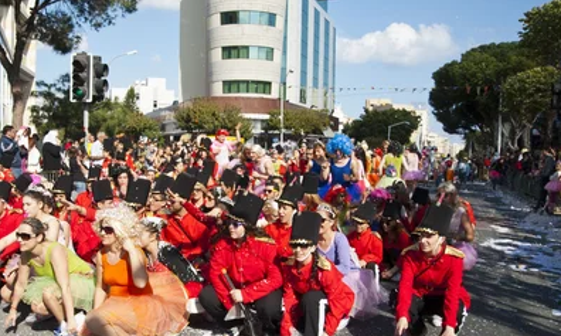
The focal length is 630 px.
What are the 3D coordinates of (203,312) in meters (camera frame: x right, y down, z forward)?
(-0.71, 1.33, 5.73)

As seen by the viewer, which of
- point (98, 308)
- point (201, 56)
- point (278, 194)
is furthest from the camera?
point (201, 56)

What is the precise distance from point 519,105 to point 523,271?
29771 mm

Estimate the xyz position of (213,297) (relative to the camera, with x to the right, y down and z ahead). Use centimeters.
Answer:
(-60, 114, 552)

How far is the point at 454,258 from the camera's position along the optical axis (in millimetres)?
5229

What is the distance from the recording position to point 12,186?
696cm

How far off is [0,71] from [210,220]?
96.9 ft

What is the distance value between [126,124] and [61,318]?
4671cm

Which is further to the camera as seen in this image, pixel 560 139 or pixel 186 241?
pixel 560 139

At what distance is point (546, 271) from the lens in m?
9.15

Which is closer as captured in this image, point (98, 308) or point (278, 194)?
point (98, 308)

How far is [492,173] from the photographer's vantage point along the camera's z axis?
112 ft

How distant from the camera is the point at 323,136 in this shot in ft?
208

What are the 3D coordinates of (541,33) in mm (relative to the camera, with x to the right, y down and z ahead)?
(10736, -5560, 26748)

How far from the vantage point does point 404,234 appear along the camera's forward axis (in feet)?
26.1

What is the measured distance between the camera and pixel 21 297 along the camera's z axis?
5309 mm

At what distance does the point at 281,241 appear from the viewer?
616 centimetres

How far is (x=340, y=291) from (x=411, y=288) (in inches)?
22.4

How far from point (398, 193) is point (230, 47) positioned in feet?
171

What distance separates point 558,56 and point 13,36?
96.8 feet

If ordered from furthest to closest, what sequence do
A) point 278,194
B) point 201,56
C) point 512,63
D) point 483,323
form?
1. point 201,56
2. point 512,63
3. point 278,194
4. point 483,323

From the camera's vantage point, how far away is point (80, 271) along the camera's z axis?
18.2ft

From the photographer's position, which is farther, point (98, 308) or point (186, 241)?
point (186, 241)
